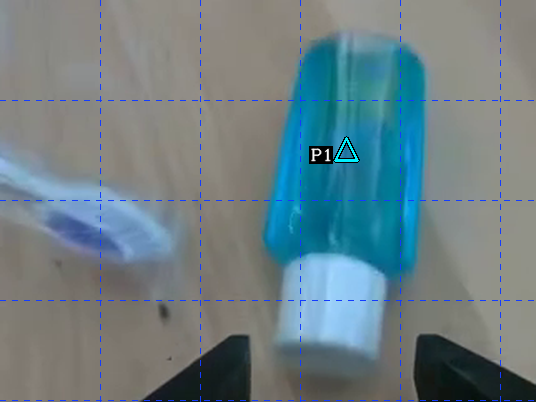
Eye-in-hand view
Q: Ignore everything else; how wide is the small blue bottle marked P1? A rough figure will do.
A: 4 centimetres
